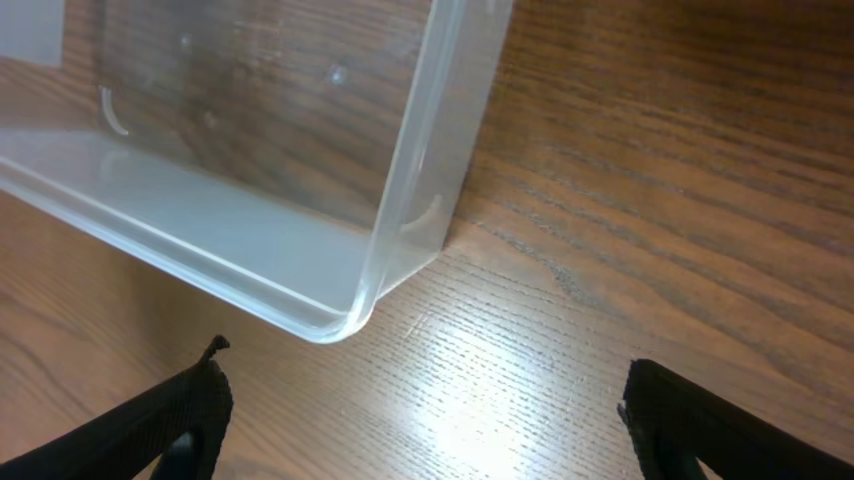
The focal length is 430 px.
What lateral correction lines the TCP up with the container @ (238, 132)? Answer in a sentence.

In the left-right direction, the container is displaced from the claw by 11.8cm left.

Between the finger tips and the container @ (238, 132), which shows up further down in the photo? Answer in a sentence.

The finger tips are further down in the photo.

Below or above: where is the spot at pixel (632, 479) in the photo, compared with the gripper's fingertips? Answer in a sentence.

The spot at pixel (632, 479) appears below the gripper's fingertips in the photo.

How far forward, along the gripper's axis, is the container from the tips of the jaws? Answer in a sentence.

Projected onto the approach axis, the distance from the fingertips to the container comes to 20.3cm.

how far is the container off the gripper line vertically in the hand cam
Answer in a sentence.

The up/down offset of the container from the tool axis, in the gripper frame, is 1.9cm up.

